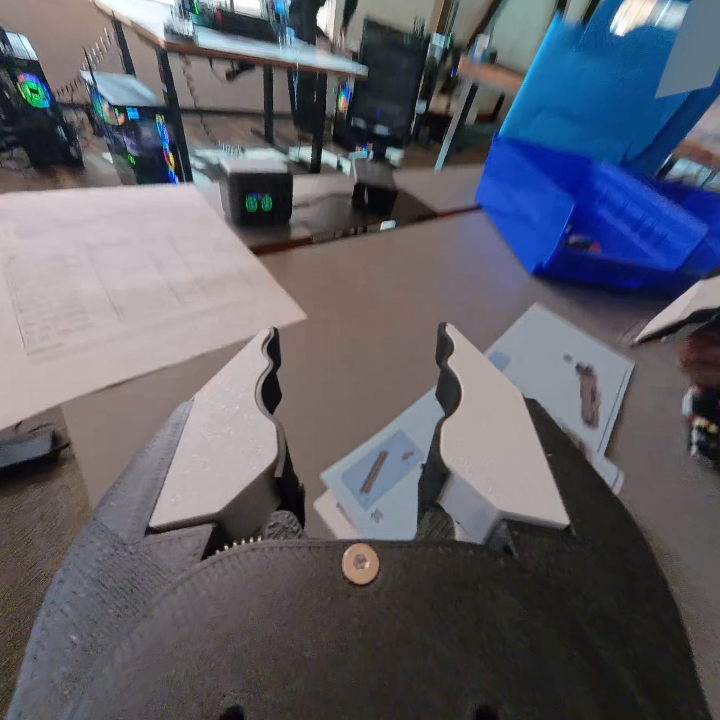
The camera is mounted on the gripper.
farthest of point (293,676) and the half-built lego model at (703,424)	half-built lego model at (703,424)
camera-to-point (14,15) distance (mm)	2005
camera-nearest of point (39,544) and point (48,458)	point (39,544)
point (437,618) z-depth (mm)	44
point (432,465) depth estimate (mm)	75
